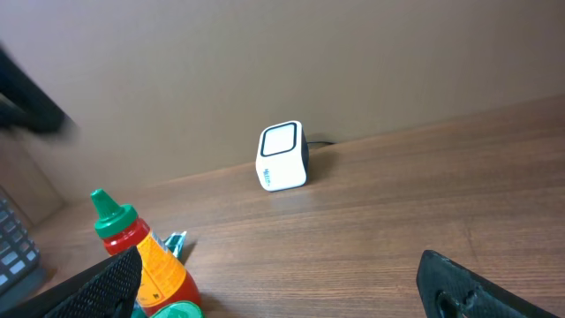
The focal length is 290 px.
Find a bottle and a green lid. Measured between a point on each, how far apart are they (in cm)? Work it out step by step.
Bottle: at (168, 287), depth ≈ 30.9 cm
Green lid: at (118, 215), depth ≈ 28.5 cm
Gap in the image plane ≈ 9.2 cm
Depth gap = 30.9 − 28.5 = 2.4 cm
Distance = √(gap in the image plane² + depth gap²) = √(9.2² + 2.4²) = 9.5 cm
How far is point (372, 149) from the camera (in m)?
0.56
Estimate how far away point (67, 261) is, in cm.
58.2
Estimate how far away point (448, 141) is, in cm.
48.8
